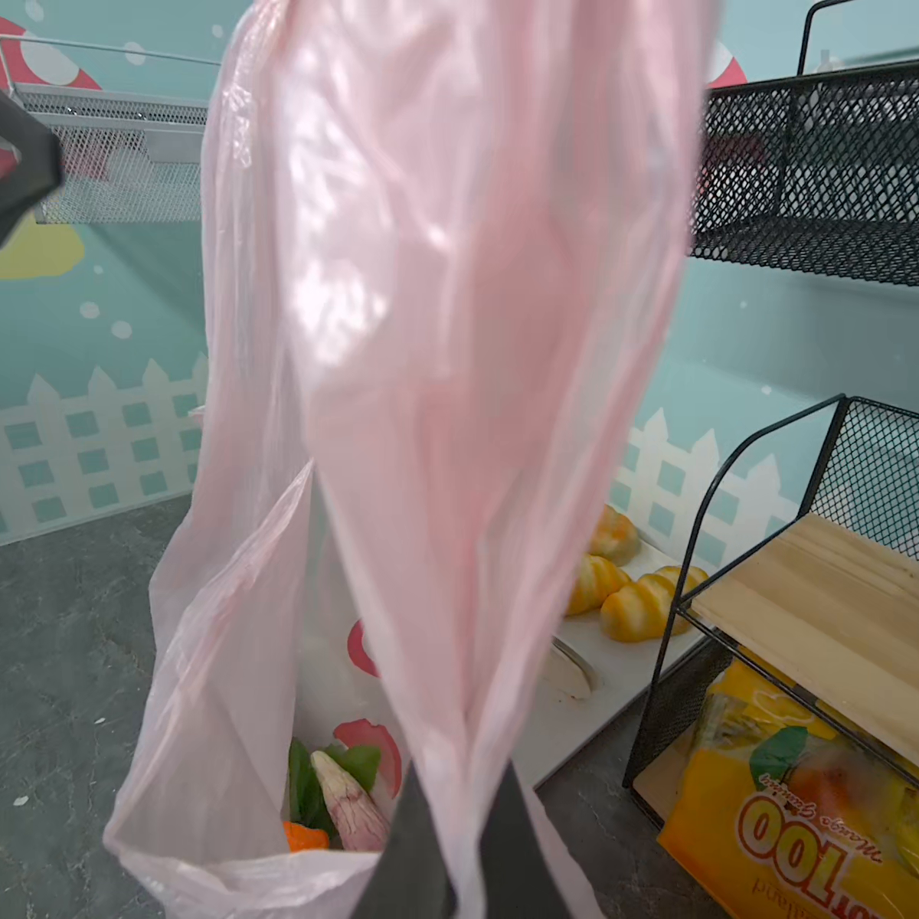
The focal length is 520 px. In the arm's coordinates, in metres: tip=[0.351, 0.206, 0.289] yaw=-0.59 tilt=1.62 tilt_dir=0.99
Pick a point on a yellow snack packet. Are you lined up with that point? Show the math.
Yellow snack packet: pixel (798, 835)
Where the gripper would land if lowered straight down: below the picture
Error right in the picture ≈ 0.185 m
Error up in the picture ≈ 0.100 m
Picture right, in the arm's axes = (cos(yaw), sin(yaw)) = (cos(-0.59), sin(-0.59)) = (0.831, -0.556)
Picture up, in the arm's axes = (-sin(yaw), cos(yaw)) = (0.556, 0.831)
Move = error right × picture right + error up × picture up = 0.185 × (0.831, -0.556) + 0.100 × (0.556, 0.831) = (0.209, -0.020) m
Goal = tip + move = (0.351, 0.206) + (0.209, -0.020) = (0.560, 0.186) m
Length of the move = √(0.209² + (-0.020)²) = 0.210 m
Lined up (within 0.02 m)? 0.210 ≥ 0.02, so no
